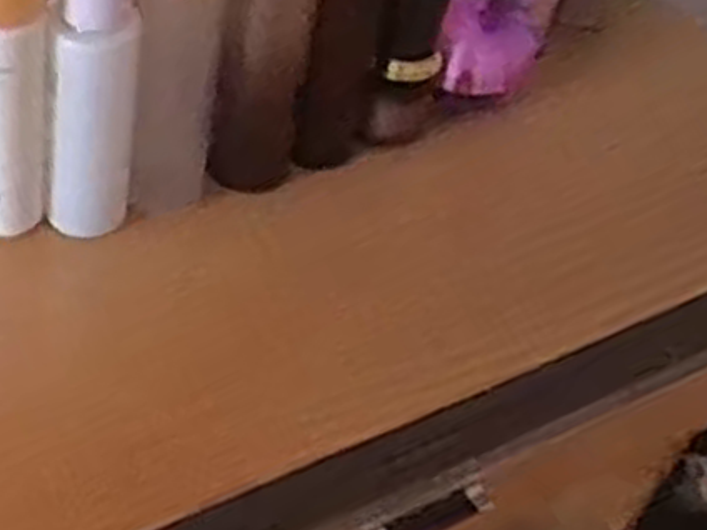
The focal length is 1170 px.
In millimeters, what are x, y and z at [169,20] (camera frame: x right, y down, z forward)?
(-82, -111, 520)

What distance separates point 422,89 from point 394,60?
0.028 metres

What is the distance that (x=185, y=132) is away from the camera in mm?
575

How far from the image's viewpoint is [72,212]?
56.5cm

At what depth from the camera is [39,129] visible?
0.522m

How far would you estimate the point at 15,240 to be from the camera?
561 mm

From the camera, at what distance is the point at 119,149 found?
0.554m

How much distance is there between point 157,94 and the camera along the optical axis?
1.786 ft

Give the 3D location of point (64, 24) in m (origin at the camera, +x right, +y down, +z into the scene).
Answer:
(-0.125, -0.106, 0.495)

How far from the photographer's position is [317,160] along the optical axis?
638 millimetres

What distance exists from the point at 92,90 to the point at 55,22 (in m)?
0.039

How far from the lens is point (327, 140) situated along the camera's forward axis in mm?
632

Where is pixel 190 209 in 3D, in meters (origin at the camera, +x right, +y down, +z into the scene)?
(-0.085, -0.029, 0.606)

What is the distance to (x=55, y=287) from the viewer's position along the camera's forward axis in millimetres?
567
